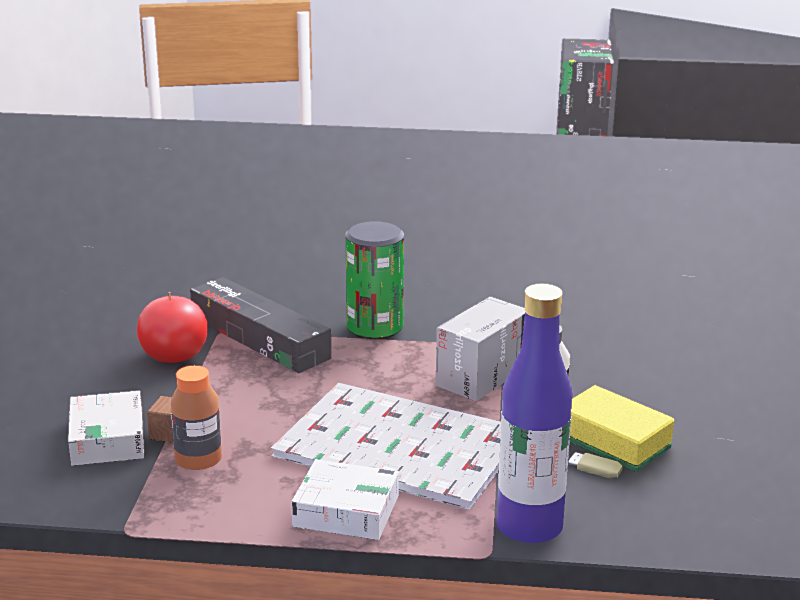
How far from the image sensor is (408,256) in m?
1.721

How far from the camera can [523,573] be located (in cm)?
114.6

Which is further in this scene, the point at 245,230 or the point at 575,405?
the point at 245,230

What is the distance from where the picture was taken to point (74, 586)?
8.324 feet

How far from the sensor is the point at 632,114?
134.03 inches

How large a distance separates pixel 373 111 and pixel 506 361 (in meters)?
3.148

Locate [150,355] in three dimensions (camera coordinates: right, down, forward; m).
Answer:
(-0.272, 0.061, 1.438)

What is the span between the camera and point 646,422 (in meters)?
1.283

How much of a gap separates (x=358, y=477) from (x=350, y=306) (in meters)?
0.337

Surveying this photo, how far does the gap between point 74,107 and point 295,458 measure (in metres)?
3.446

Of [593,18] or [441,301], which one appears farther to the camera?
[593,18]

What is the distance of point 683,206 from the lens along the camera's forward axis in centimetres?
188.6

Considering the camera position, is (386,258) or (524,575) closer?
(524,575)

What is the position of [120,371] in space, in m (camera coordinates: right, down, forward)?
(-0.305, 0.078, 1.438)

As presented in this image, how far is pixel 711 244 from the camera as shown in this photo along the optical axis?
1.764 metres

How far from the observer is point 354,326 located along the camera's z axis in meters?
1.506

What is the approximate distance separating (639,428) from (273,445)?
355 mm
